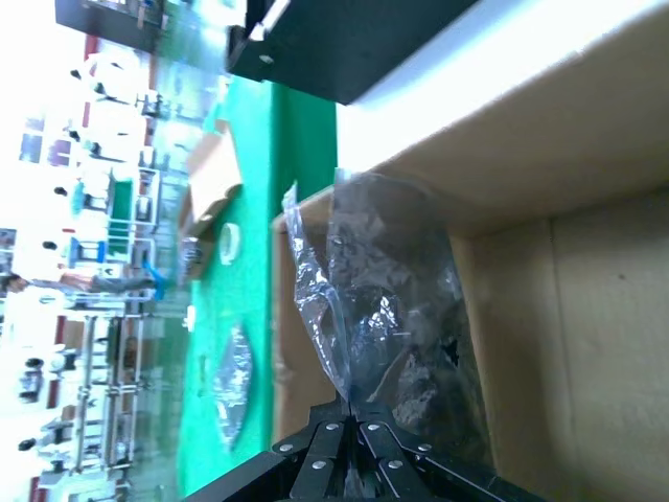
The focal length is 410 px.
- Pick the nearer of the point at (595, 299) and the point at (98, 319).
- the point at (595, 299)
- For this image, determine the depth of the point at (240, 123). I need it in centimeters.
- about 98.8 centimetres
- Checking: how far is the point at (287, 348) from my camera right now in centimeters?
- about 29.3 centimetres
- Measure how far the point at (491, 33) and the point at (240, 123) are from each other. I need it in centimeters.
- about 73.7 centimetres
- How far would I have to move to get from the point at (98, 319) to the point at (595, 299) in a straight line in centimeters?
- about 671.8 centimetres
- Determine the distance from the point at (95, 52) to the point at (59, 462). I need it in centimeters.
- about 624.1 centimetres
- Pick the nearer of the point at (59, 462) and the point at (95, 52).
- the point at (59, 462)
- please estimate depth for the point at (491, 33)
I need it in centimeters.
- about 35.5 centimetres
